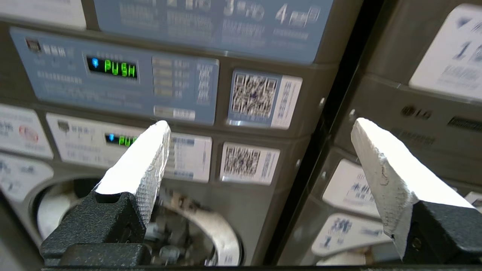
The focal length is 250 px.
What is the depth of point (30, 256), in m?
0.770
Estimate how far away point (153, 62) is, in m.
0.334
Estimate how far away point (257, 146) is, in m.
0.421
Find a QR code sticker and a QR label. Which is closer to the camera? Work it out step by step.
QR code sticker: at (255, 87), depth ≈ 35.2 cm
QR label: at (250, 161), depth ≈ 44.2 cm
Compare the depths: 35.2 < 44.2
Closer to the camera: QR code sticker
